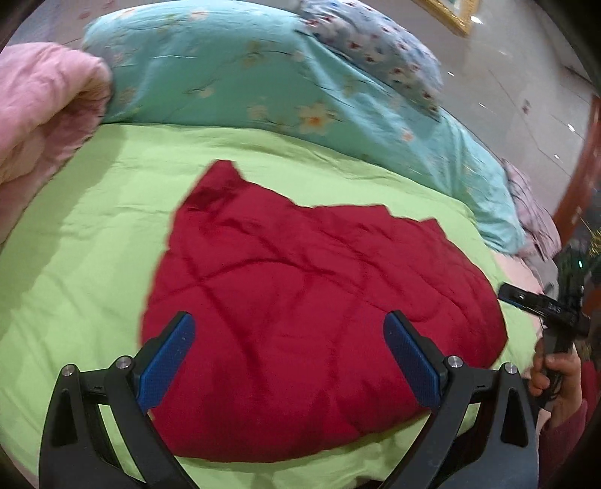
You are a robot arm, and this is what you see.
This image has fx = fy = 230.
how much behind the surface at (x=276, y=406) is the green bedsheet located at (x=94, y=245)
by 109 mm
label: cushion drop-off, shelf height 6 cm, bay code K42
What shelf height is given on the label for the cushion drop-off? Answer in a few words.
6 cm
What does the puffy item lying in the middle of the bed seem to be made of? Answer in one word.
Fabric
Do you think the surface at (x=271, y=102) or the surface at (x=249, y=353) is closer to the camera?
It looks like the surface at (x=249, y=353) is nearer.
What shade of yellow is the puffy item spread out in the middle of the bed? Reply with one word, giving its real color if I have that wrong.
Red
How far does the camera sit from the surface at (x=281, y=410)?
It's 139 mm away.
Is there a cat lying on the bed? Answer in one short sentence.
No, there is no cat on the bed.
